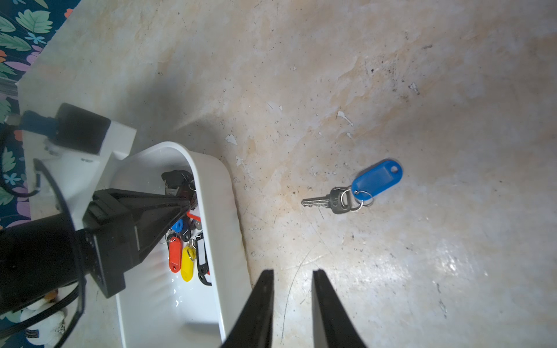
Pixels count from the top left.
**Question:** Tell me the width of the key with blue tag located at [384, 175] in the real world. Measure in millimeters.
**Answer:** Approximately 22 mm.

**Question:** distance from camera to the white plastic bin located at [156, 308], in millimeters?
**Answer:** Approximately 261 mm.

